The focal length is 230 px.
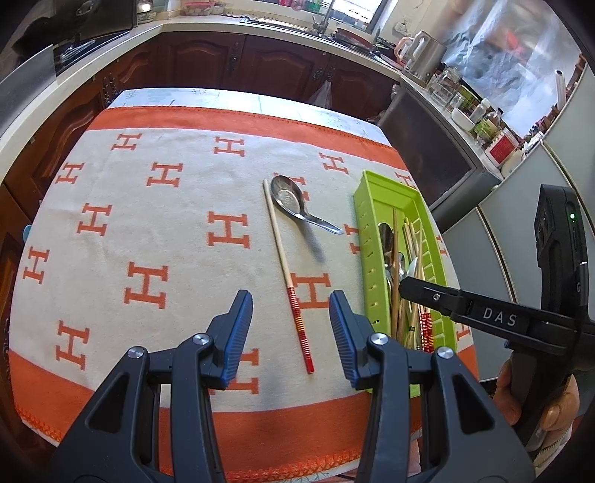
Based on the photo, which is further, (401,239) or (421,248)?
(401,239)

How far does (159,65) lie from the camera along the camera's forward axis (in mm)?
620

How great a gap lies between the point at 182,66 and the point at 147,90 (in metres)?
0.49

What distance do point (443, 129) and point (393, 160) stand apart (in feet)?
1.47

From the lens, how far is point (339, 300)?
0.355 feet

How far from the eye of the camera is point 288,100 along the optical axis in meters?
0.47

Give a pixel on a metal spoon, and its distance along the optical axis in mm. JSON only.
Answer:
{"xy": [294, 203], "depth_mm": 298}

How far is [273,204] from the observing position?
0.29 metres

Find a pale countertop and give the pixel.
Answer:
[74,78]

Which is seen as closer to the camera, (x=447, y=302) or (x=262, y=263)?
(x=447, y=302)

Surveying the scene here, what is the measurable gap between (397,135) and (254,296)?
0.99 m

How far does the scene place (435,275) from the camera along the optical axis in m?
0.27

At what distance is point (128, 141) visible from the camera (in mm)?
271

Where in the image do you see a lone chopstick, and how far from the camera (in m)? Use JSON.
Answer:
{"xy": [285, 268], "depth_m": 0.241}

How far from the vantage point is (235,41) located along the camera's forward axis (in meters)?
0.63

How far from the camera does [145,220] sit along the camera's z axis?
22.2 cm

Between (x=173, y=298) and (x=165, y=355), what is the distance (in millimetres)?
139

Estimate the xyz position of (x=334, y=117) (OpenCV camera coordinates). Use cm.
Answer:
(10.3, -27.7, 49.1)

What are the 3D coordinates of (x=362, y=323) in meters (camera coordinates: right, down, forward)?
(0.031, 0.039, 0.091)

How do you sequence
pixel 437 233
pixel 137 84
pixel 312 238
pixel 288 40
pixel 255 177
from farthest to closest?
pixel 288 40, pixel 137 84, pixel 437 233, pixel 255 177, pixel 312 238
